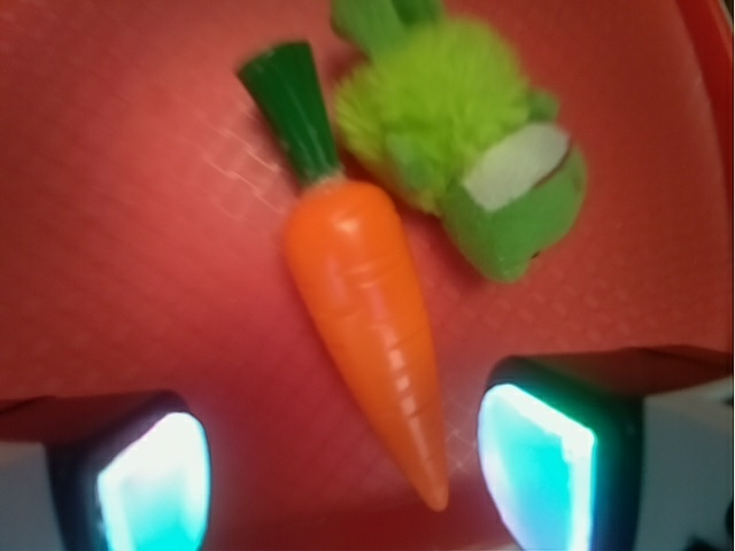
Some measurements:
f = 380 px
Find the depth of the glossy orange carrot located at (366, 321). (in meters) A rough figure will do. It's 0.09 m away.
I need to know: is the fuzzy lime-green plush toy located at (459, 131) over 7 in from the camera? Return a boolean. false
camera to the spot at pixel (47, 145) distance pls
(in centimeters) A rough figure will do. Its depth is about 10 cm.
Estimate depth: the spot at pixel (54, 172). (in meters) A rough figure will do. Estimated at 0.10 m.
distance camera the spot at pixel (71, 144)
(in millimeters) Roughly 97 mm from the viewpoint.
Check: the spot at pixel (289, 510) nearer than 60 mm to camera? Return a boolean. false
